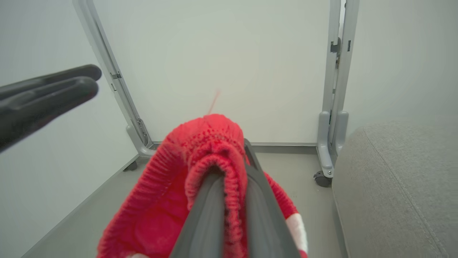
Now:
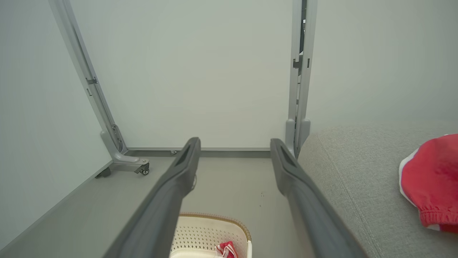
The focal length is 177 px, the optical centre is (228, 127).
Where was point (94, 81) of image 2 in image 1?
[118, 76]
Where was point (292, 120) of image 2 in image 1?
[326, 113]
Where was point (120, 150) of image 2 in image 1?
[145, 144]
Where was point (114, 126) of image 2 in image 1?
[139, 120]
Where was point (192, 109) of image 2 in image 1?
[216, 102]
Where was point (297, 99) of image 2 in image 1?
[333, 89]
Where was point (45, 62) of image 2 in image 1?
[70, 59]
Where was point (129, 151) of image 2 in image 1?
[154, 145]
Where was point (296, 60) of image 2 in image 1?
[334, 43]
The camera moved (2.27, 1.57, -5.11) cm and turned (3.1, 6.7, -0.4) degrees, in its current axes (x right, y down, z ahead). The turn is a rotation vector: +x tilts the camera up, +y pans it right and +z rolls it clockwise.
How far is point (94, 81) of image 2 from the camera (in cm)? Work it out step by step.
Match in image 1: (118, 76)
Lens distortion: small
Without the rotation = (118, 76) rotated by (-3.1, -6.7, 0.4) degrees = (89, 81)
Disparity in x = 89 - 94 = -5 px, too small to triangulate
Depth by eye ≈ 87.6 cm
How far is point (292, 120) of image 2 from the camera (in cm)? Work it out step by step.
Match in image 1: (326, 113)
Lens distortion: small
Without the rotation = (326, 113) rotated by (-3.1, -6.7, 0.4) degrees = (300, 124)
Disparity in x = 300 - 292 = 8 px, too small to triangulate
Depth by eye ≈ 80.9 cm
